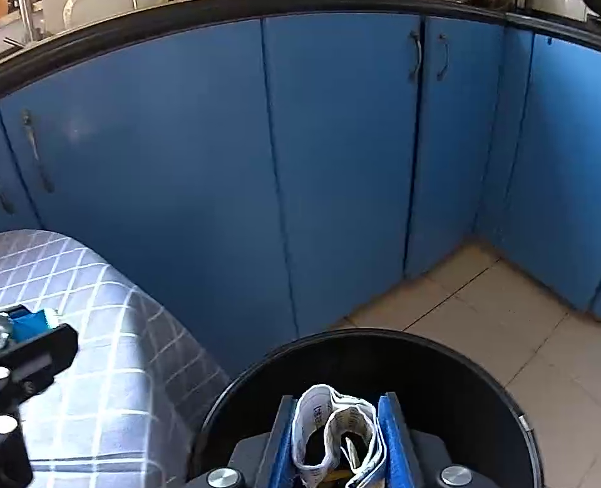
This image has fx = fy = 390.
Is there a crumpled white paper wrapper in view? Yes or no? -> Yes.
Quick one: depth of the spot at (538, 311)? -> 0.963m.
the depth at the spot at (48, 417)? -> 0.155m.
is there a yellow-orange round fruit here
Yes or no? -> No.
